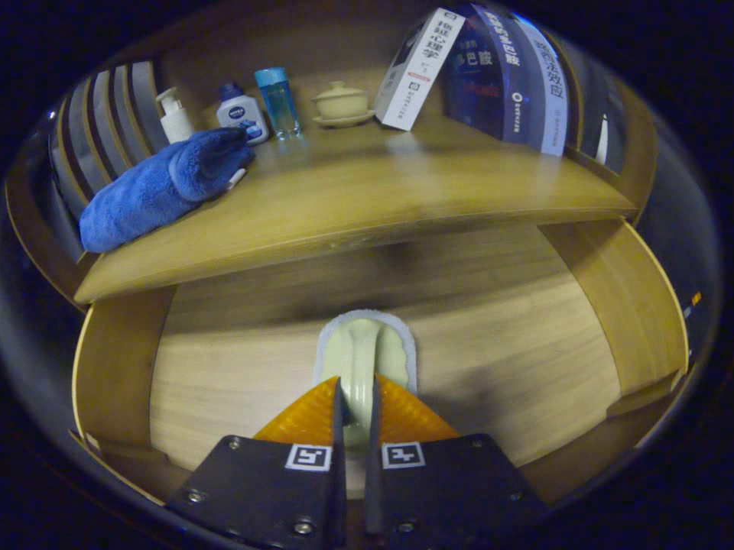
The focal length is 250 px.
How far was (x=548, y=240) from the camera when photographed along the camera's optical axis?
244 mm

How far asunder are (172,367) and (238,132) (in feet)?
0.949

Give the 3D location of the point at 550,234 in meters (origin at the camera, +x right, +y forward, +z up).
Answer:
(0.219, 0.236, 0.059)

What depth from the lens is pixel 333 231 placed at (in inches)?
4.62

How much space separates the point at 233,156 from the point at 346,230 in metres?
0.167

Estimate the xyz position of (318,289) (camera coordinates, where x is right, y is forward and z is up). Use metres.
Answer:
(-0.045, 0.229, -0.016)

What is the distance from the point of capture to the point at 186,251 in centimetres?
12.4

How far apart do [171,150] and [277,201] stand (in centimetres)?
11.6

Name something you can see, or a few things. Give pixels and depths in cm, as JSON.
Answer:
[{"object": "pale green brush", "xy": [365, 356], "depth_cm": 13.9}, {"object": "saucer", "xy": [343, 122], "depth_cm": 26.0}]

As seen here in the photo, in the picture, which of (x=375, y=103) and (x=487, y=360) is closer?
(x=487, y=360)

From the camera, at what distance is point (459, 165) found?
0.532 feet

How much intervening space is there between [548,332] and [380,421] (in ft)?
0.581

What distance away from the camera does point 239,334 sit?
8.01 inches

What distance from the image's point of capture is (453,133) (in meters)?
0.233

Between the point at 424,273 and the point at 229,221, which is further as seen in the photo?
the point at 424,273

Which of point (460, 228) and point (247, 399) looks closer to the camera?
point (460, 228)

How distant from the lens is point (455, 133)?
23.2 centimetres

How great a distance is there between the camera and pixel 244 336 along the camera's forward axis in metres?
0.202
